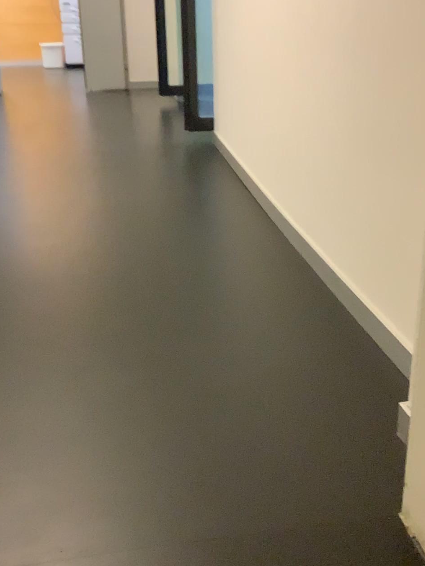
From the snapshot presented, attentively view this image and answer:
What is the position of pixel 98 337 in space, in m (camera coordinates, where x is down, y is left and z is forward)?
(0.16, 0.35, 2.18)

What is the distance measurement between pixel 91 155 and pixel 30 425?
3124mm

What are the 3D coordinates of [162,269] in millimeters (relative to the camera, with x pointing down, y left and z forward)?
(-50, 188, 2691)

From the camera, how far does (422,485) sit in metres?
1.28

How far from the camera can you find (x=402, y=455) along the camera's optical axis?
60.5 inches

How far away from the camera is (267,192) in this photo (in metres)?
3.35

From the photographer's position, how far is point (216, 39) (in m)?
4.40

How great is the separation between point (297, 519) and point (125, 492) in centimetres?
36

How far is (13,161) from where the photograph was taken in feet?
14.7

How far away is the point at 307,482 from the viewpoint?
1495 millimetres

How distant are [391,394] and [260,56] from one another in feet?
6.60

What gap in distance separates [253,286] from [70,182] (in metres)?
1.82

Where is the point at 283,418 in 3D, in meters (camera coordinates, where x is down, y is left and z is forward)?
(0.33, -0.17, 1.73)

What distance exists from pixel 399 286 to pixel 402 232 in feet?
0.49

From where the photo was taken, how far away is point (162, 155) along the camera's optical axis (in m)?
4.55

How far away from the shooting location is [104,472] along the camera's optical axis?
1549 mm

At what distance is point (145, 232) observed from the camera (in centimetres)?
312

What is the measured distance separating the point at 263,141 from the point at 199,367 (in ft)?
5.36
